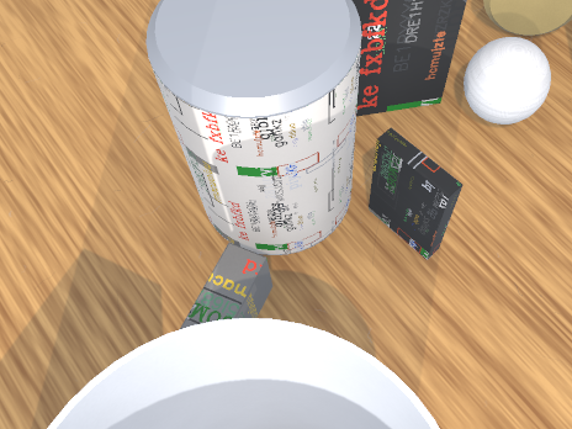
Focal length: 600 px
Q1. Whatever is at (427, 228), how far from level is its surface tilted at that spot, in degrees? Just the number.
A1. 90

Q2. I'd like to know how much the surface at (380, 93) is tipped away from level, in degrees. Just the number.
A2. 90

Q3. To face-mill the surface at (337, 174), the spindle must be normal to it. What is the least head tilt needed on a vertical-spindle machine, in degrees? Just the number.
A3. 90

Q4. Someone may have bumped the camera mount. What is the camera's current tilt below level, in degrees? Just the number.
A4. 60

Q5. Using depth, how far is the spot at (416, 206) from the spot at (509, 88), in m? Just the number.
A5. 0.082

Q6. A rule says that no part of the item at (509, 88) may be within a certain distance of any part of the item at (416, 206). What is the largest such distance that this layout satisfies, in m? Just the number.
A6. 0.066

